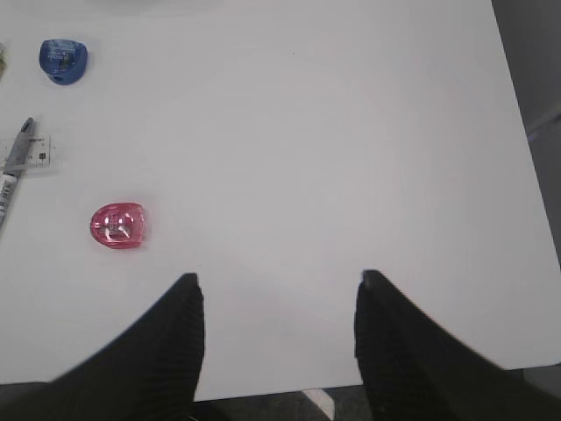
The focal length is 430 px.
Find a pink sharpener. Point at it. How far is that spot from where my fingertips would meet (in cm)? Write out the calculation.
Where the fingertips would meet: pixel (278, 284), depth ≈ 12.1 cm
Pink sharpener: pixel (118, 226), depth ≈ 35.5 cm
Ahead = object depth − fingertip depth = 35.5 − 12.1 = 23.4 cm
Right of the fingertips ≈ -13.3 cm
Down from the fingertips ≈ 0.1 cm
Total distance = √(ahead² + right² + down²) = √(23.4² + (-13.3)² + 0.1²) = 26.9 cm
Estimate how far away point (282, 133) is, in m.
0.407
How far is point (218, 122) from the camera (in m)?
0.405
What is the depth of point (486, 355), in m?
0.366
